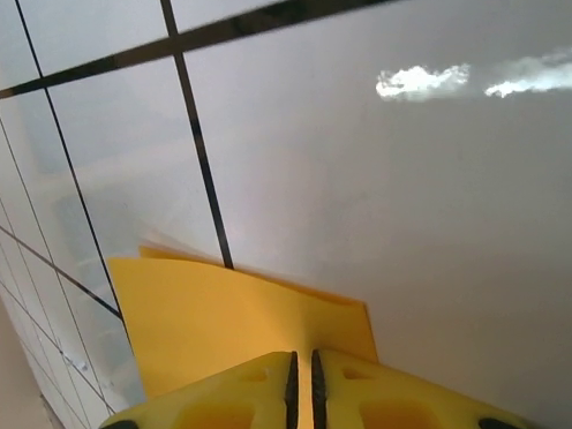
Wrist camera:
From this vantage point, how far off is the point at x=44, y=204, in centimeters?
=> 23.6 cm
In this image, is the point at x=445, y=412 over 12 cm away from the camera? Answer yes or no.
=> No
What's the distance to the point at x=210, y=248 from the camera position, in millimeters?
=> 114 mm
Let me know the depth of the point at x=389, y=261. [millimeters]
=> 71 mm
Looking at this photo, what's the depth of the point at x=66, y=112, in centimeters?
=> 15.9 cm
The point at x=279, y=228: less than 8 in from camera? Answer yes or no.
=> Yes
